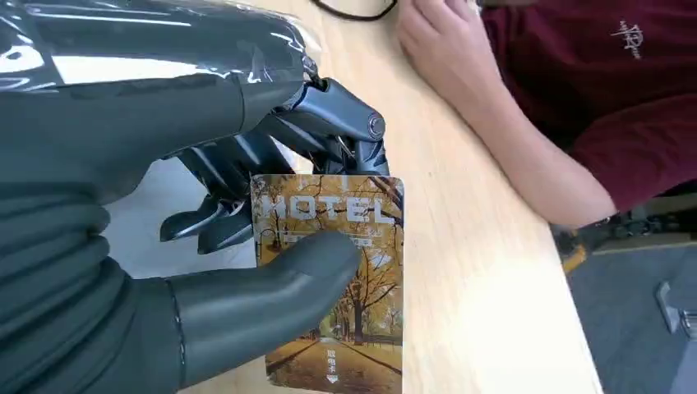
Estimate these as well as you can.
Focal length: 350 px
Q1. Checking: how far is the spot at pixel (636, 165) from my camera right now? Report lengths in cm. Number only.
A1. 38.7

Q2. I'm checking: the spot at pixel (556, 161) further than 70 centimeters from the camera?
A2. no

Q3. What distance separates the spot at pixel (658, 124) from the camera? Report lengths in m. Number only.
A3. 0.393

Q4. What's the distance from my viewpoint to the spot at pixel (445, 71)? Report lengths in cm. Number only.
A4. 36.1

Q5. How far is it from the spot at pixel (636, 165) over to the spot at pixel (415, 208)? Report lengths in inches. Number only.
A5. 10.5

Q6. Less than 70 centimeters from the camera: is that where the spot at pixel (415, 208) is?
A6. yes

